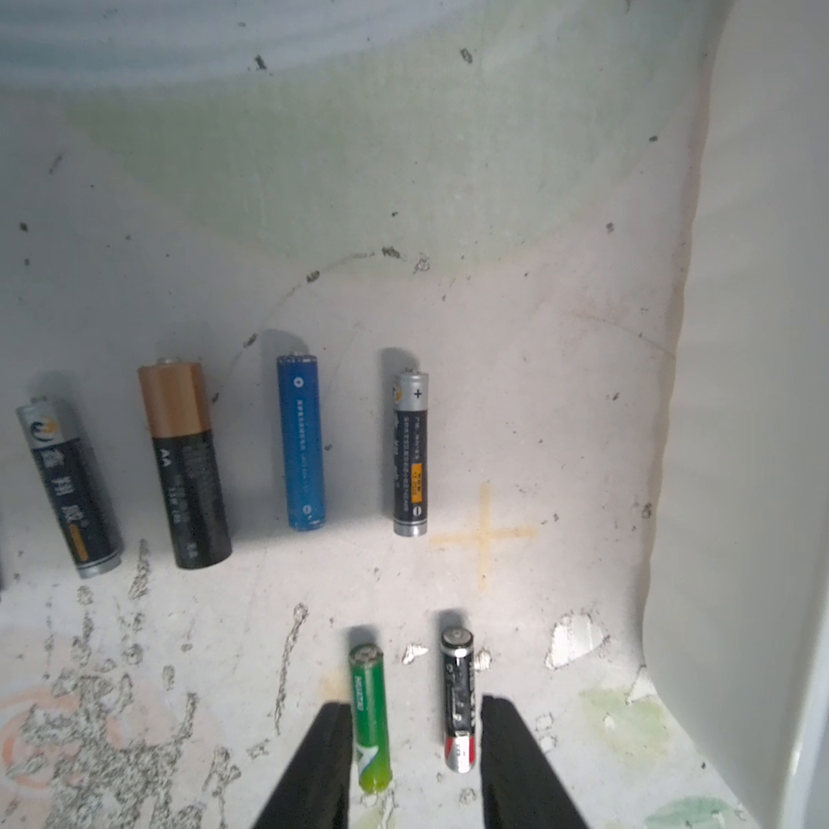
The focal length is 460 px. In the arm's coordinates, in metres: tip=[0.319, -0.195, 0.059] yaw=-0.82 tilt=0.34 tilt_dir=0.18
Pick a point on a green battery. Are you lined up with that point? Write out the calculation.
Green battery: at (368, 658)
Going straight down, the gripper lands at: (391, 582)
Gap right in the picture ≈ -0.008 m
Gap up in the picture ≈ -0.019 m
Picture right, in the arm's axes = (cos(yaw), sin(yaw)) = (cos(-0.82), sin(-0.82)) = (0.682, -0.731)
Picture up, in the arm's axes = (-sin(yaw), cos(yaw)) = (0.731, 0.682)
Move = gap right * picture right + gap up * picture up = -0.008 * (0.682, -0.731) + (-0.019) * (0.731, 0.682) = (-0.019, -0.007) m
Target = tip + move = (0.319, -0.195) + (-0.019, -0.007) = (0.300, -0.202) m
Distance to move = sqrt((-0.019)^2 + (-0.007)^2) = 0.02025 m
Lined up (within 0.02 m)? 0.02025 >= 0.02, so no
